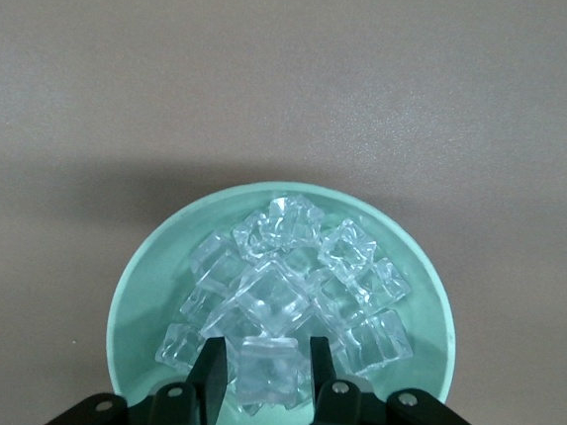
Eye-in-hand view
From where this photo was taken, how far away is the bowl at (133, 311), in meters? 0.157
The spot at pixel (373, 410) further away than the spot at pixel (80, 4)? nope
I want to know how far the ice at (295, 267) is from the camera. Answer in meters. 0.172
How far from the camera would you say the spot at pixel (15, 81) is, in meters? 0.192
